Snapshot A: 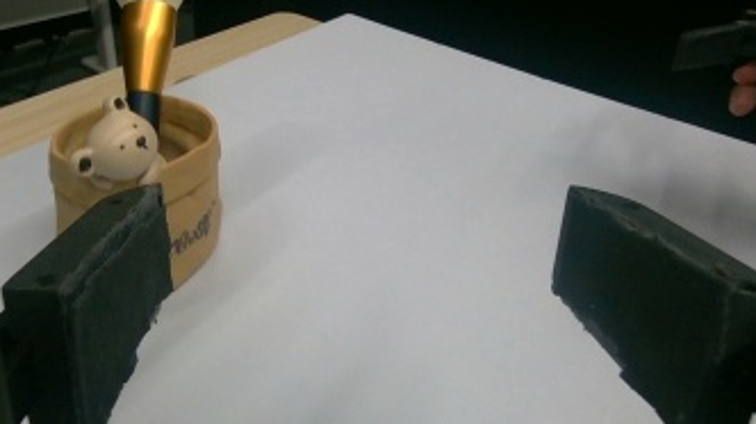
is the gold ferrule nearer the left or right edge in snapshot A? left
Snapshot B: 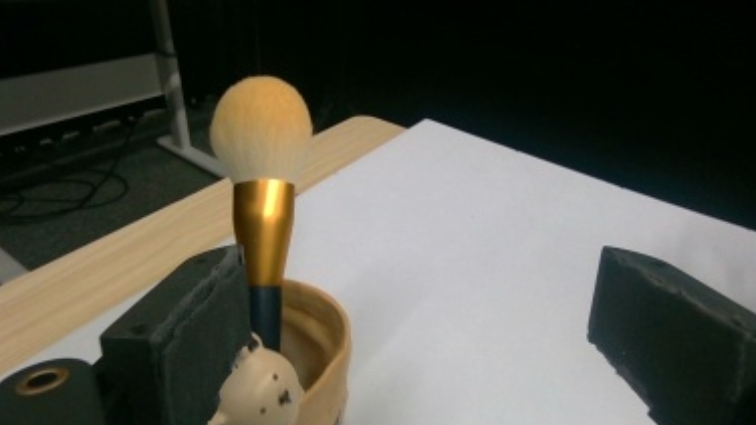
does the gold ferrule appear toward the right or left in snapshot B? left
